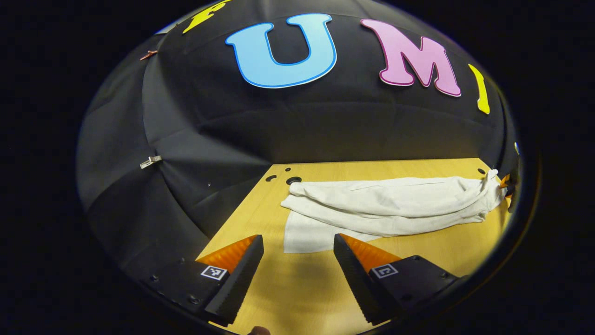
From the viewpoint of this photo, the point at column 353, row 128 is 44.1 cm away.
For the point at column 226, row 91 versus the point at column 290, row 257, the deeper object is the point at column 226, row 91.
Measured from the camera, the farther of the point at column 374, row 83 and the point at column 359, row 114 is the point at column 359, row 114.
